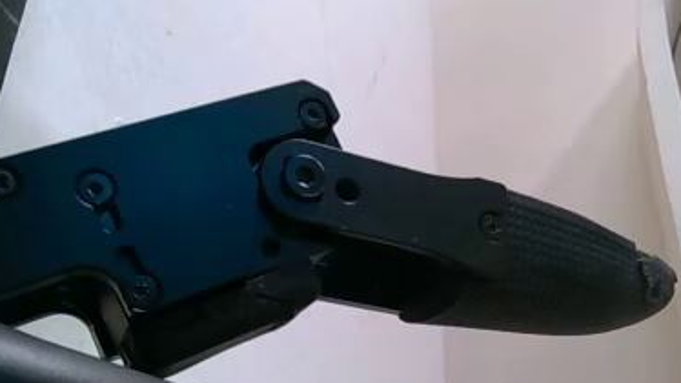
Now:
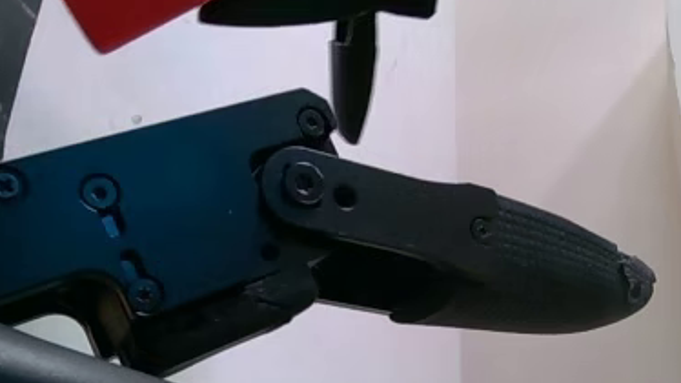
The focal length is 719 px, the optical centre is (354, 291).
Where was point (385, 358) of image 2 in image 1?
[368, 370]
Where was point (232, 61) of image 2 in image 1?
[213, 72]
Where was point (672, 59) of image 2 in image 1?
[645, 74]
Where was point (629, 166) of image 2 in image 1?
[605, 179]
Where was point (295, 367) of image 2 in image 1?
[280, 378]
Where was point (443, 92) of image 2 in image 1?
[421, 107]
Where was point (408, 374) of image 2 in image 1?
out of view
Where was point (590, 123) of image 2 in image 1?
[566, 137]
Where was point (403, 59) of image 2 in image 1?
[381, 74]
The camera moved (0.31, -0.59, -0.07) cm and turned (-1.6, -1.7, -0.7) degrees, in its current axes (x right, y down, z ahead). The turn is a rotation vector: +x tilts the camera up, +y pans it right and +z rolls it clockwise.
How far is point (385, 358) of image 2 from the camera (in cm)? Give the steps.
In image 1: (368, 370)
Lens distortion: small
Corrected for the turn = (368, 370) rotated by (1.6, 1.7, 0.7) degrees = (388, 350)
Parallax in y = 350 - 358 = -8 px, too small to triangulate
Depth by eye ≈ 52.9 cm
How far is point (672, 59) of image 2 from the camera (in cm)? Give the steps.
In image 1: (645, 74)
Lens distortion: small
Corrected for the turn = (645, 74) rotated by (1.6, 1.7, 0.7) degrees = (676, 53)
Parallax in y = 53 - 59 = -6 px, too small to triangulate
Depth by eye ≈ 77.9 cm
